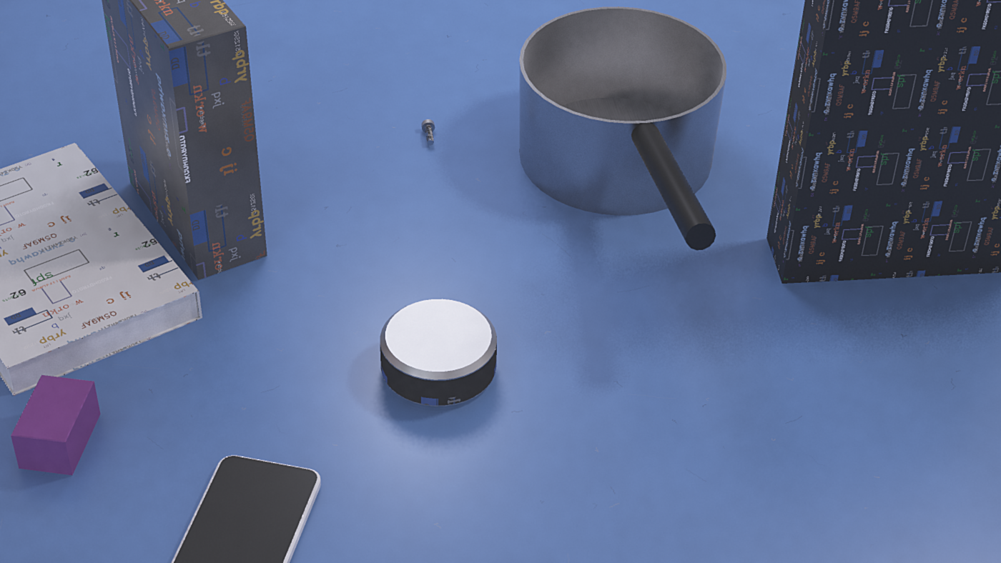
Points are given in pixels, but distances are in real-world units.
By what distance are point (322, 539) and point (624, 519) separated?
0.668 ft

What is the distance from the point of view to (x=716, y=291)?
1326 millimetres

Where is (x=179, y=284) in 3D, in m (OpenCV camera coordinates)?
(-0.242, 0.002, 1.276)

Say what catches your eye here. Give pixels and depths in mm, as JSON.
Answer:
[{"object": "book", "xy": [78, 271], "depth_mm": 1285}, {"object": "pot", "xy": [627, 86], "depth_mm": 1504}]

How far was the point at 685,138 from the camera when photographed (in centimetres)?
135.8

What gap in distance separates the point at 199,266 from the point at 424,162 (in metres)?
0.23

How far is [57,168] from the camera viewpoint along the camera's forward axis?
1380 mm

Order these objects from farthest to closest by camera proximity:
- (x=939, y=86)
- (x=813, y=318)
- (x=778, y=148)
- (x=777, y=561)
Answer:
(x=778, y=148)
(x=813, y=318)
(x=939, y=86)
(x=777, y=561)

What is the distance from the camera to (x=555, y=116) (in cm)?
135.1

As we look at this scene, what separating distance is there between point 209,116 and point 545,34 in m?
0.33

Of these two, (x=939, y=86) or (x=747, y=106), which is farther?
(x=747, y=106)

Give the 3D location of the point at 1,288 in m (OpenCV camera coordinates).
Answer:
(-0.373, 0.005, 1.269)

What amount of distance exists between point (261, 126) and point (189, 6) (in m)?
0.26

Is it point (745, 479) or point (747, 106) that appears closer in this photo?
point (745, 479)

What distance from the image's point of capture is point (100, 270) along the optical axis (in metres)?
1.29

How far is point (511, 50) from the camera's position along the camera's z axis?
1573mm

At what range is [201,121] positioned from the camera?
1233 mm

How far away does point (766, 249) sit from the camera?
1.36 m
